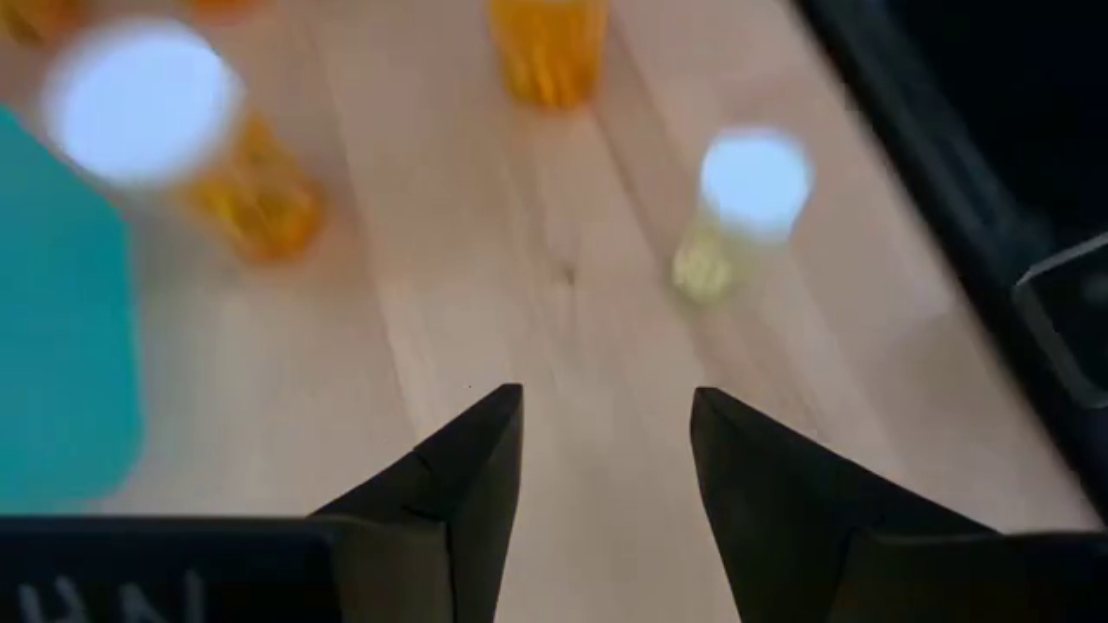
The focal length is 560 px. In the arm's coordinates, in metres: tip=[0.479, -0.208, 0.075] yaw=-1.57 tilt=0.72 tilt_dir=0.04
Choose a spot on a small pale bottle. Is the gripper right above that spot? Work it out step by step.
Small pale bottle: at (755, 170)
Spot straight below the gripper: (600, 462)
Error right in the image ≈ 0.038 m
Error up in the image ≈ 0.061 m
Image right, in the arm's axes = (cos(yaw), sin(yaw)) = (cos(-1.57), sin(-1.57)) = (0.001, -1.000)
Image up, in the arm's axes = (-sin(yaw), cos(yaw)) = (1.000, 0.001)
Move = error right × image right + error up × image up = 0.038 × (0.001, -1.000) + 0.061 × (1.000, 0.001) = (0.061, -0.038) m
New position = tip + move = (0.479, -0.208) + (0.061, -0.038) = (0.540, -0.246) m
Distance to move = √(0.061² + (-0.038)²) = 0.072 m
Lined up (within 0.02 m)? 0.072 ≥ 0.02, so no
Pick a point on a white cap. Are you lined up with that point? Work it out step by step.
White cap: at (144, 89)
Spot straight below the gripper: (600, 462)
Error right in the image ≈ -0.119 m
Error up in the image ≈ 0.088 m
Image right, in the arm's axes = (cos(yaw), sin(yaw)) = (cos(-1.57), sin(-1.57)) = (0.001, -1.000)
Image up, in the arm's axes = (-sin(yaw), cos(yaw)) = (1.000, 0.001)
Move = error right × image right + error up × image up = -0.119 × (0.001, -1.000) + 0.088 × (1.000, 0.001) = (0.088, 0.119) m
New position = tip + move = (0.479, -0.208) + (0.088, 0.119) = (0.567, -0.089) m
Distance to move = √(0.088² + 0.119²) = 0.148 m
Lined up (within 0.02 m)? 0.148 ≥ 0.02, so no
